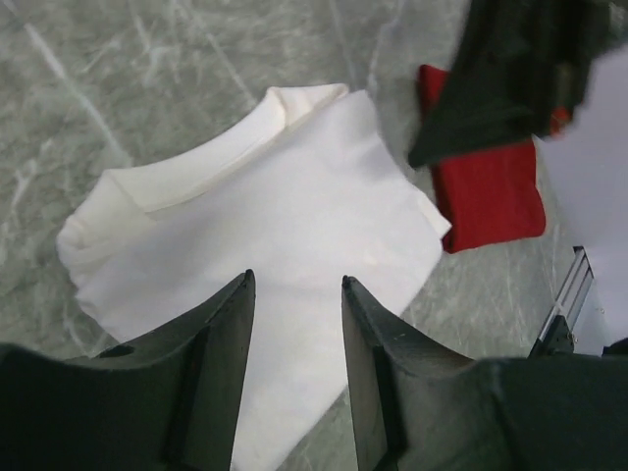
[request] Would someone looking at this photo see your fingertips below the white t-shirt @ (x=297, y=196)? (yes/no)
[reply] Yes
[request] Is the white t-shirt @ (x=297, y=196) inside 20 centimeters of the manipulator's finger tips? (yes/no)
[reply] Yes
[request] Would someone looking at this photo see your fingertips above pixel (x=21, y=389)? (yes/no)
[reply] Yes
